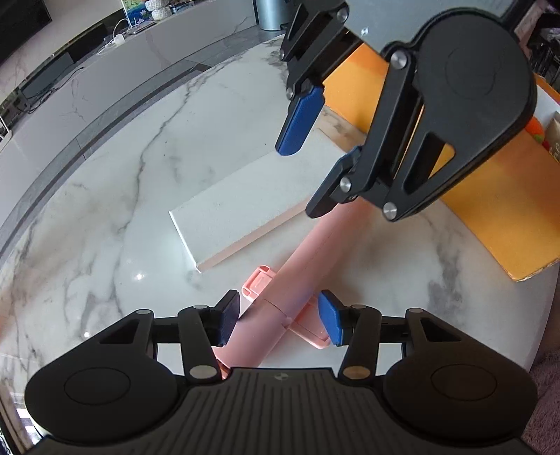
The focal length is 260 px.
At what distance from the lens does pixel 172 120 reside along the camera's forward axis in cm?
30.6

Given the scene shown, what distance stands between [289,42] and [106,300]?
0.258m

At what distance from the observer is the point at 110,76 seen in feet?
3.295

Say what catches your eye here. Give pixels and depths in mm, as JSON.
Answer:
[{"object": "pink tube-shaped gadget", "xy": [315, 252], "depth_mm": 165}, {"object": "white slab", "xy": [245, 206], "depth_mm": 195}, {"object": "orange box", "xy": [490, 196], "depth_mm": 162}, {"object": "marble bench", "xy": [104, 217], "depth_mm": 244}]

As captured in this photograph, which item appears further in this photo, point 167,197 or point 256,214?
point 167,197

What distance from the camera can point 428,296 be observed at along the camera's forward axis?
0.178 metres

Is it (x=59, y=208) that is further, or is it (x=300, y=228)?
(x=59, y=208)

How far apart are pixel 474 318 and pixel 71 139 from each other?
1.707 metres

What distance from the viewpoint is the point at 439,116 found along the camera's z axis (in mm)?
70

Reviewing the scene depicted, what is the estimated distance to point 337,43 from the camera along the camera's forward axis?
104 mm

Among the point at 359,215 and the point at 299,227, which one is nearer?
the point at 359,215

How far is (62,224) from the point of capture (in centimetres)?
25.0

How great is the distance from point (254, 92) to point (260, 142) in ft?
0.342

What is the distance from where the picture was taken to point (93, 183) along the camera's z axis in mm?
272

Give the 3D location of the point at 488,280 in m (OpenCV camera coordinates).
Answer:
(0.185, 0.042, 0.175)

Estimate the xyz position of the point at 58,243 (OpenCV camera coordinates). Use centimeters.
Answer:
(-27.6, 1.2, 23.7)

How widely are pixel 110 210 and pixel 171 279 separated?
126mm

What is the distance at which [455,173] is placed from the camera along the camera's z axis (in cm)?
7.1
